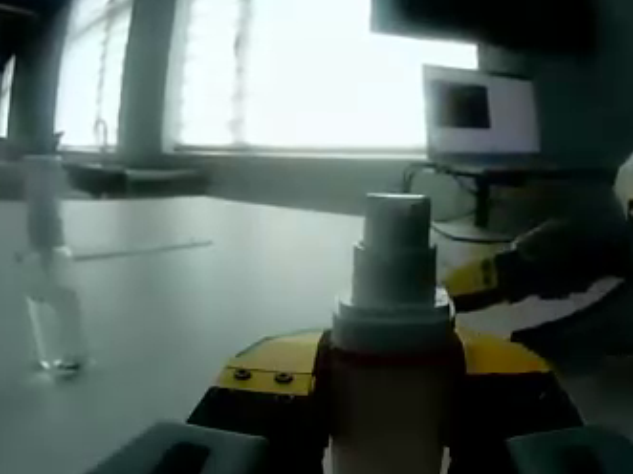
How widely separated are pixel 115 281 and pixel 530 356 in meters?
0.390

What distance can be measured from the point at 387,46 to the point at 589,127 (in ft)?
2.641

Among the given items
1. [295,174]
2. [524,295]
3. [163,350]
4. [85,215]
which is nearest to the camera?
[524,295]

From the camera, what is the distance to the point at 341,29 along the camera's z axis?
1.468 metres

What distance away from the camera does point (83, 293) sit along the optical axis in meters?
0.334

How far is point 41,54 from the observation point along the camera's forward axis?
11.788ft

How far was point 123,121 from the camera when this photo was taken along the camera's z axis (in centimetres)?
238.9

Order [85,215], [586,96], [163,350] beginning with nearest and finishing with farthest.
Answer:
[163,350]
[85,215]
[586,96]

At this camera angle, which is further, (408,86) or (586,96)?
(408,86)

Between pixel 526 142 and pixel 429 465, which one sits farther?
pixel 526 142

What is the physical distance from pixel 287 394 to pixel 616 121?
118.3 centimetres

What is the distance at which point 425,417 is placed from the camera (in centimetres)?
9.4

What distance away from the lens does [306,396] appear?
8.6 centimetres

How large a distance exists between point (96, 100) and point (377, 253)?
3340 mm

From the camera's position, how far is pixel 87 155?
2518 millimetres

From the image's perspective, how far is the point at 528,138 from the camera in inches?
37.48

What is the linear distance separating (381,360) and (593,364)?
190 millimetres

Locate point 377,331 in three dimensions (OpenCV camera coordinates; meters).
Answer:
(0.014, 0.023, 0.095)

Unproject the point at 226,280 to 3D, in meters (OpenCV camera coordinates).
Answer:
(-0.096, 0.048, 0.423)

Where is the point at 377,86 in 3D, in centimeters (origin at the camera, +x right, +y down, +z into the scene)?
(22.3, -55.6, 141.0)

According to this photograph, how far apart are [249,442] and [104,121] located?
3150mm

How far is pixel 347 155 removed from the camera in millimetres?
1441

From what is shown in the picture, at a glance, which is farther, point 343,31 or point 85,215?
point 343,31
